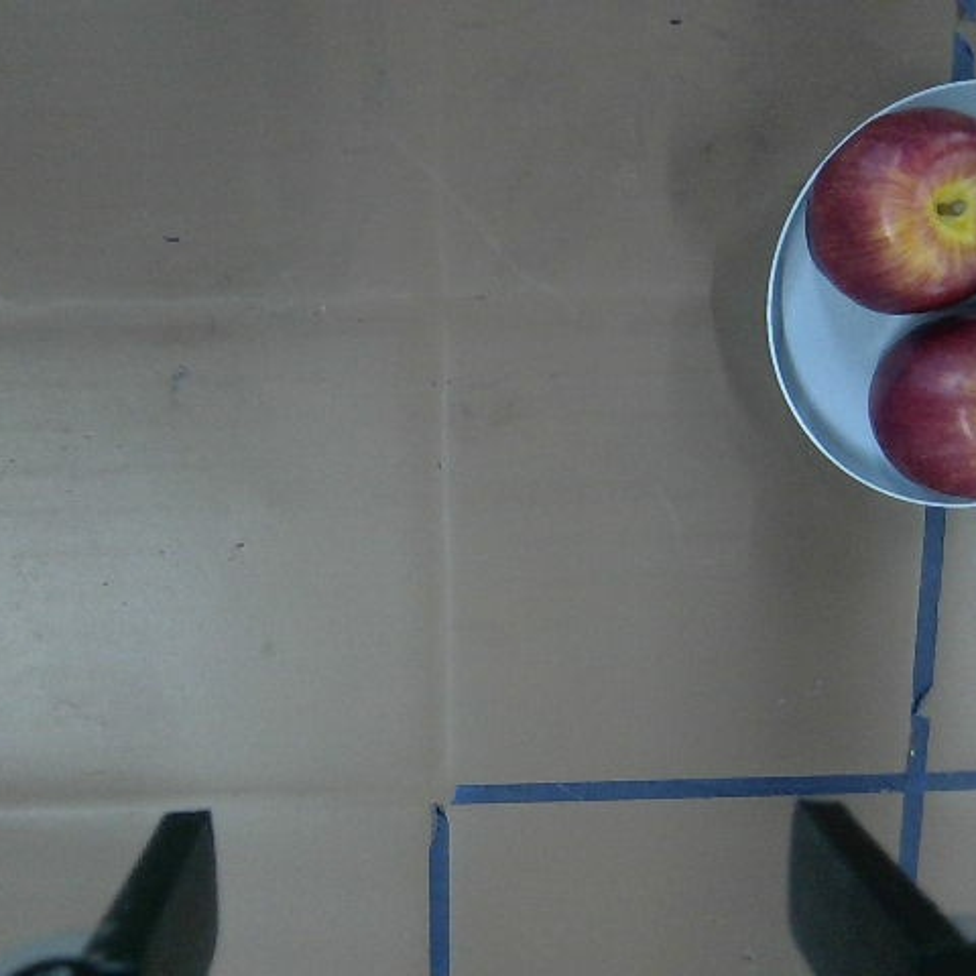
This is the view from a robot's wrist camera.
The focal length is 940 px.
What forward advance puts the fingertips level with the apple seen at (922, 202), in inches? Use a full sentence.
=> Looking down the gripper's axis, the fingertips are behind the apple seen at (922, 202) by 8.2 inches.
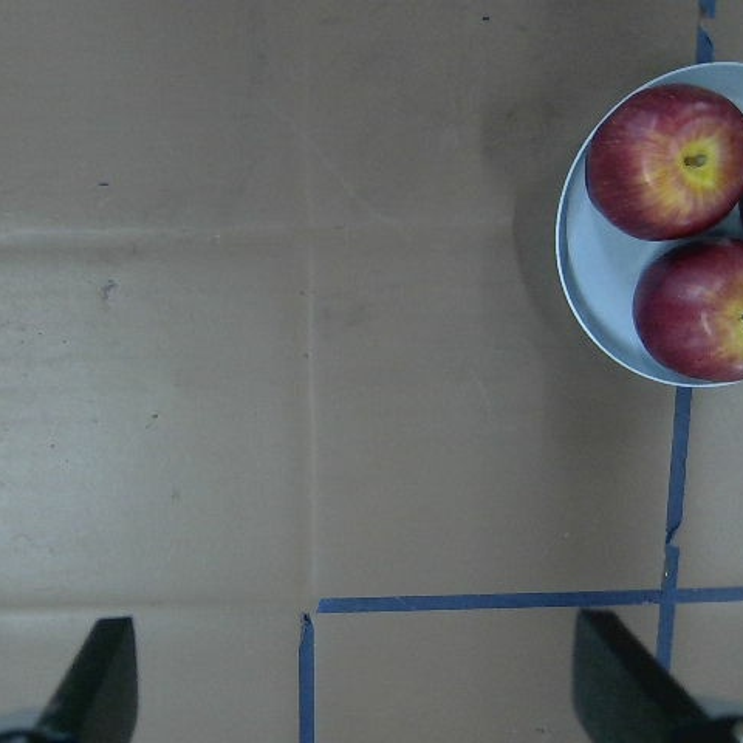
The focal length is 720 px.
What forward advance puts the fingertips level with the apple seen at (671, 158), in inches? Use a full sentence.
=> Looking down the gripper's axis, the fingertips are behind the apple seen at (671, 158) by 8.3 inches.
